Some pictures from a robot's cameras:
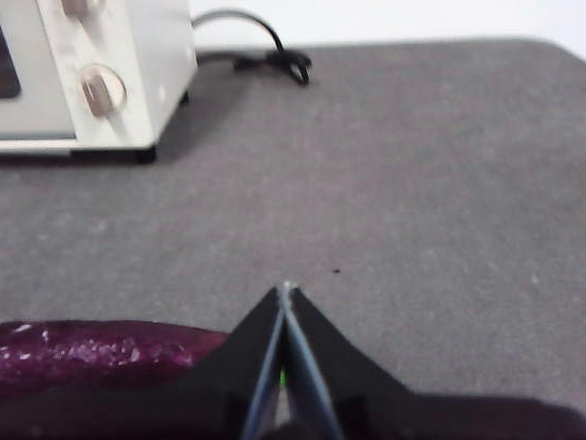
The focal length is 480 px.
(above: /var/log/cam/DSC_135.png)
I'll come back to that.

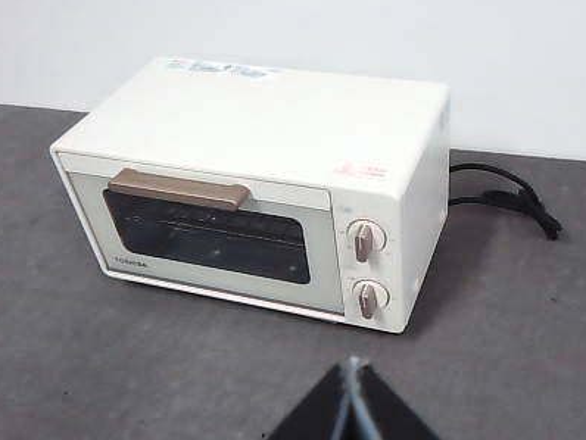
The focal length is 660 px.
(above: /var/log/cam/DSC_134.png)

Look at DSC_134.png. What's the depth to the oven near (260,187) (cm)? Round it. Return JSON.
{"value_cm": 61}
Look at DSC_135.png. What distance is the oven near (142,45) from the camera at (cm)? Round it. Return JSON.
{"value_cm": 38}
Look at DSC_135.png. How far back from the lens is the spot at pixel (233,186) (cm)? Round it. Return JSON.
{"value_cm": 41}
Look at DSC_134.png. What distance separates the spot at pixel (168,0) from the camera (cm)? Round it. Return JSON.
{"value_cm": 98}
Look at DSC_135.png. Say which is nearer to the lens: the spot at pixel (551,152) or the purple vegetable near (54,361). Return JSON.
{"value": "purple vegetable near (54,361)"}
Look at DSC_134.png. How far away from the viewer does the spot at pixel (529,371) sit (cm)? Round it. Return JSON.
{"value_cm": 64}
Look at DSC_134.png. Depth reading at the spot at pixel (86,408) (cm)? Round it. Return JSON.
{"value_cm": 67}
